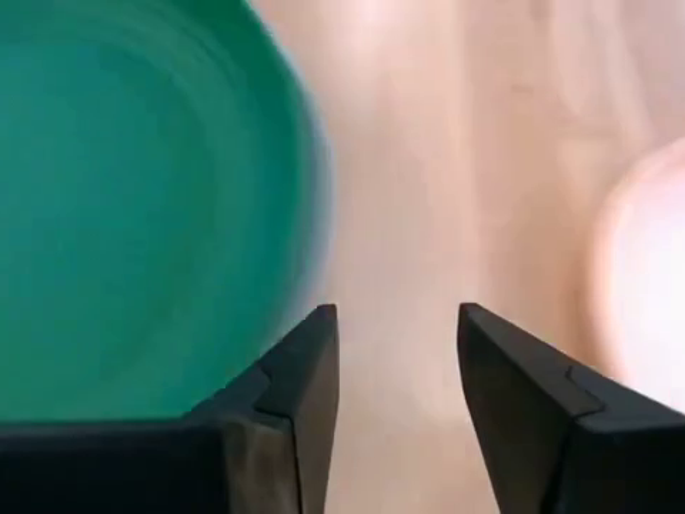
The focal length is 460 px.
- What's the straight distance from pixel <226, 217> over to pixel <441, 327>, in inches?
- 3.7 in.
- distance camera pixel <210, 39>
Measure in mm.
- 188 mm.
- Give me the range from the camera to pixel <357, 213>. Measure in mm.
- 204 mm.
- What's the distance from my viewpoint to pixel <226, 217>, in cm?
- 17.5 cm.
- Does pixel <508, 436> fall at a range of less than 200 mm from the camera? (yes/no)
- Yes.
